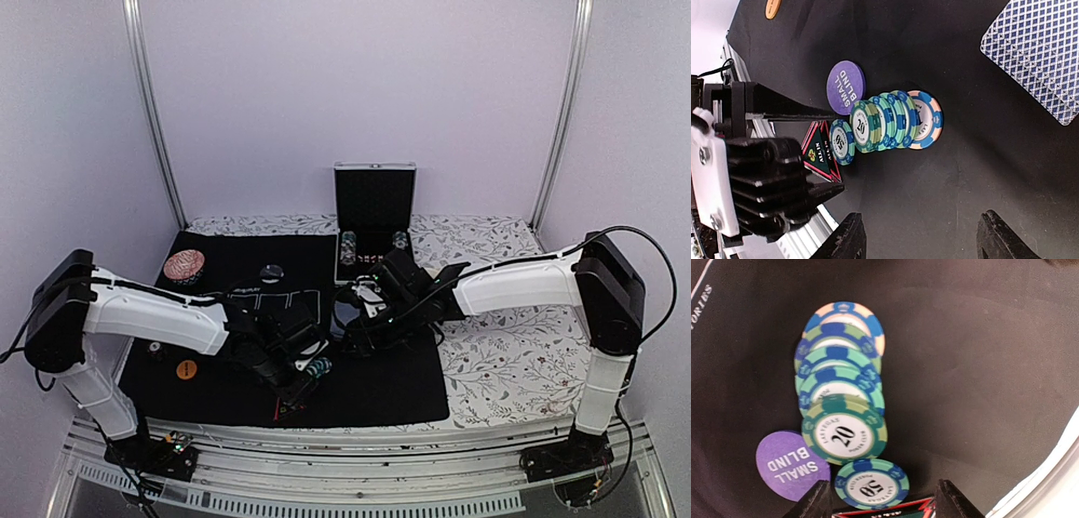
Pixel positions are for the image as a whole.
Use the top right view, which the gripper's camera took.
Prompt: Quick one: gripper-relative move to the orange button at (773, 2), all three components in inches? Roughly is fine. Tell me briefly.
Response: Go 8 inches left, 4 inches up and 10 inches forward.

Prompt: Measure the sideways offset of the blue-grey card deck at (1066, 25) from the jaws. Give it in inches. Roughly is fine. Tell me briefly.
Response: About 3 inches right.

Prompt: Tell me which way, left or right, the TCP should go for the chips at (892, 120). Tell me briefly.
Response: Looks like left.

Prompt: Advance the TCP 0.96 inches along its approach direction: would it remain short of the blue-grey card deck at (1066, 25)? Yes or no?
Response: Yes.

